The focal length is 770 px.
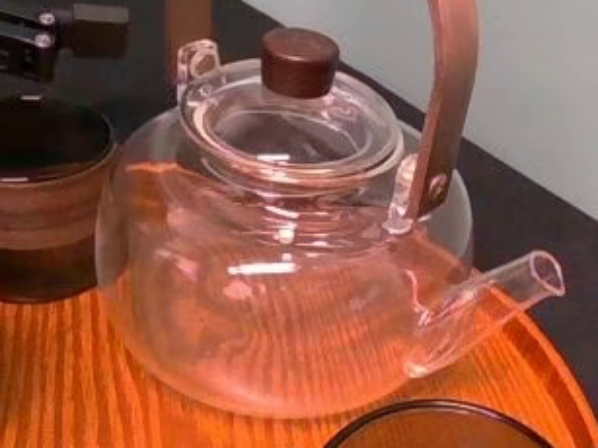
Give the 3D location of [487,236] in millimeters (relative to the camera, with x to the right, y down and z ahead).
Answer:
(100, 7, 398)

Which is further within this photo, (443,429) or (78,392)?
(78,392)

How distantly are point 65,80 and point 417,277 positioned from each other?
328mm

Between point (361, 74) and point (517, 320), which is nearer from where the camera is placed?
point (517, 320)

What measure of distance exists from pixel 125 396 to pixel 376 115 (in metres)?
0.14

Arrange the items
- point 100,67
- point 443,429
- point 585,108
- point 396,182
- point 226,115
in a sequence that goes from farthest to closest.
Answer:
point 100,67
point 585,108
point 226,115
point 396,182
point 443,429

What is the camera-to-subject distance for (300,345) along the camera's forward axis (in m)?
0.26

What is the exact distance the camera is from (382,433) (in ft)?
0.62

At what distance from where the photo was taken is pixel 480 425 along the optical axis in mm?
188

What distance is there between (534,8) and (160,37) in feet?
0.91

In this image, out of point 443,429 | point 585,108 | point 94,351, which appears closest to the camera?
point 443,429

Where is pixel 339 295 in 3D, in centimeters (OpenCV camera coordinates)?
(1.4, 2.3, 25.1)

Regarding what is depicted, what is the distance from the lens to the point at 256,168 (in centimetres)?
25.2

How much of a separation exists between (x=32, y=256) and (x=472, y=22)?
19.0cm

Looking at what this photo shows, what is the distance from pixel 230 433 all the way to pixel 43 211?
0.352 feet

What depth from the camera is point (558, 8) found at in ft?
1.36

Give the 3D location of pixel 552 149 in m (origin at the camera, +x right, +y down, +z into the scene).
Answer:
(0.151, -0.045, 0.443)

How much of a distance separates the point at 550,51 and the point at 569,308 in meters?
0.16

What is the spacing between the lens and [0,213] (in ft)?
0.97

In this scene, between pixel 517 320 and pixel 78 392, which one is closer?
pixel 78 392

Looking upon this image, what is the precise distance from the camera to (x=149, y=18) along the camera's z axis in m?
0.61

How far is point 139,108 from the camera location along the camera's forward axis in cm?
48.6

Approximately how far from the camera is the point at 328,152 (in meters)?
0.26
